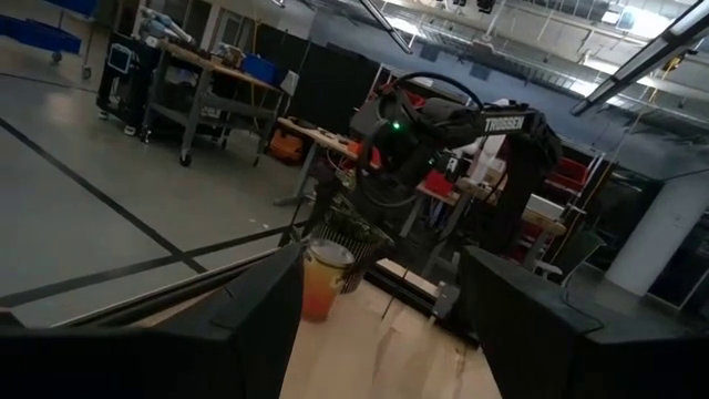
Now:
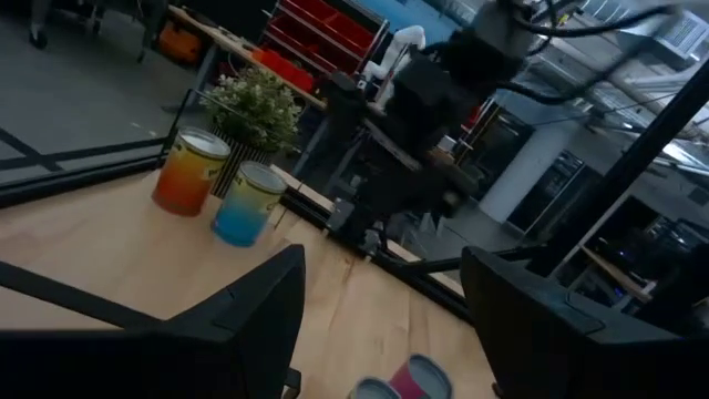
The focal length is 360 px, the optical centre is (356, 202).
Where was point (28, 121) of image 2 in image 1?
[175, 225]
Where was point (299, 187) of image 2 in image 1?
[405, 275]
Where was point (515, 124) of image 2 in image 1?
[636, 180]
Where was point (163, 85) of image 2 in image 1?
[274, 183]
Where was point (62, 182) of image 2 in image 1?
[201, 285]
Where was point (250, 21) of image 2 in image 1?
[345, 119]
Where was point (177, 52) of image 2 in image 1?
[285, 153]
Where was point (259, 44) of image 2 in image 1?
[352, 137]
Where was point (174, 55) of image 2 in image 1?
[282, 157]
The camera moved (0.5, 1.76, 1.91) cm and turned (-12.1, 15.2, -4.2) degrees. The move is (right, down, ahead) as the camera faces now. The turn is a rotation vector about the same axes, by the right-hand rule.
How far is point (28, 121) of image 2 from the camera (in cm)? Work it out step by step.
Match in image 1: (175, 225)
Lens distortion: small
Without the rotation = (175, 225) rotated by (12.1, -15.2, 4.2) degrees = (30, 125)
Parallax in y = 125 - 121 = 4 px, too small to triangulate
Depth: about 183.9 cm
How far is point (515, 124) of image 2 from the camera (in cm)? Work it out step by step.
Match in image 1: (636, 180)
Lens distortion: small
Without the rotation = (636, 180) rotated by (12.1, -15.2, 4.2) degrees = (515, 126)
Parallax in y = 126 - 124 = 2 px, too small to triangulate
Depth: about 456.5 cm
